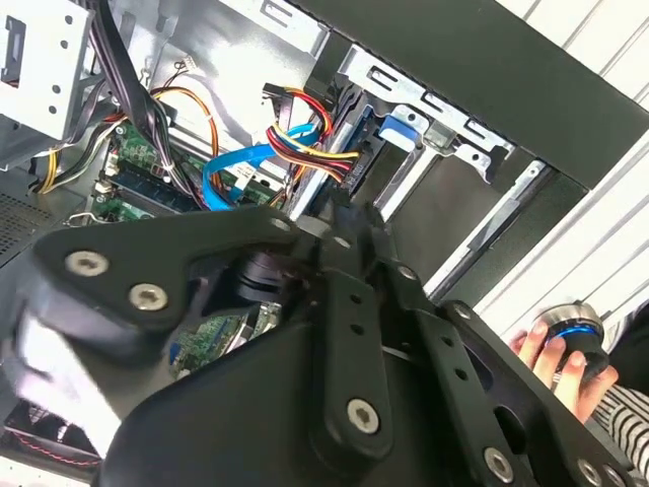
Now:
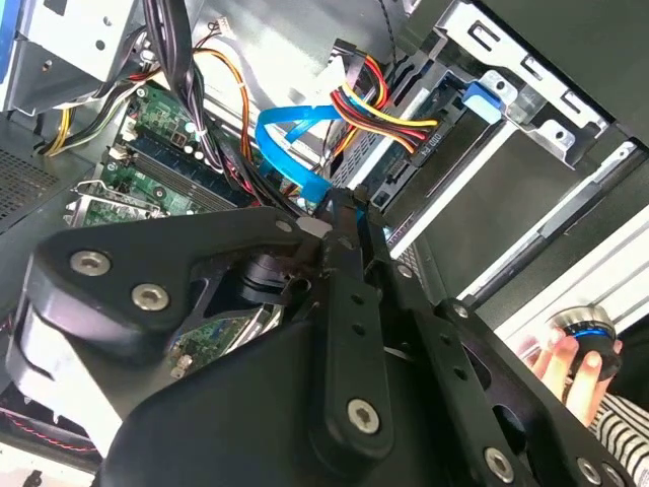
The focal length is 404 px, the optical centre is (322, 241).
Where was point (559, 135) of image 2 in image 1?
[475, 157]
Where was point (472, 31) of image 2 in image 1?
[370, 75]
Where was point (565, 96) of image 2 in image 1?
[468, 125]
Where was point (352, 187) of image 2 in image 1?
[296, 214]
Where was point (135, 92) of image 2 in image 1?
[114, 131]
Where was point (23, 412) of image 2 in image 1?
[29, 431]
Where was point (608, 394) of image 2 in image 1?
[620, 387]
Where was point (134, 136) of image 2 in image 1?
[115, 171]
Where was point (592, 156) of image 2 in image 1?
[507, 175]
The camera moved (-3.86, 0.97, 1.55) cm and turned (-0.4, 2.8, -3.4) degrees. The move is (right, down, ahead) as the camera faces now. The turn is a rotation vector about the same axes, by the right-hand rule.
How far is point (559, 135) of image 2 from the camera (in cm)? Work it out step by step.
Match in image 1: (475, 157)
Lens distortion: small
Without the rotation = (475, 157) rotated by (0.4, -2.8, 3.4) degrees = (458, 164)
Shift in x = 458 - 559 = -101 px
Pixels from centre = 458 - 322 = 136 px
Depth = (focal length * move right - pixels from centre * move ahead) / shift = (404 * (-3.86) - 136 * 1.55) / (-101) = (-1559.44 - 210.8) / (-101) = -1770.24 / (-101) = 17.5 cm
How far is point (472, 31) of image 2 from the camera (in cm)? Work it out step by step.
Match in image 1: (370, 75)
Lens distortion: small
Without the rotation = (370, 75) rotated by (0.4, -2.8, 3.4) degrees = (360, 75)
Shift in x = 360 - 472 = -112 px
Pixels from centre = 360 - 322 = 38 px
Depth = (focal length * move right - pixels from centre * move ahead) / shift = (404 * (-3.86) - 38 * 1.55) / (-112) = (-1559.44 - 58.9) / (-112) = -1618.34 / (-112) = 14.4 cm
